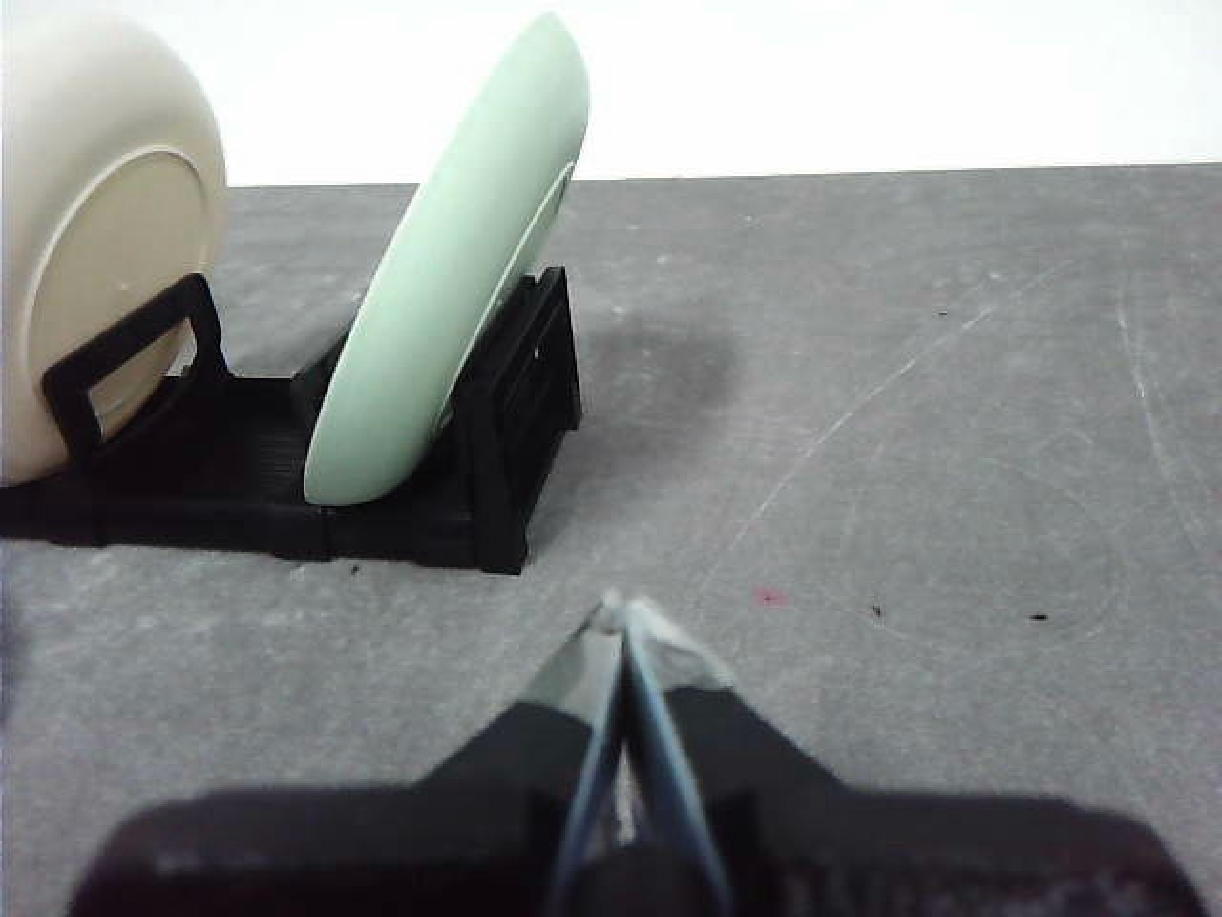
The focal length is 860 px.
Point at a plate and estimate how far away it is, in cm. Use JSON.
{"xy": [468, 237], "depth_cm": 24.4}
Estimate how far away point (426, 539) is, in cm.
32.5
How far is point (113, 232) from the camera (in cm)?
33.0
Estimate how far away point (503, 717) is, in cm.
9.2
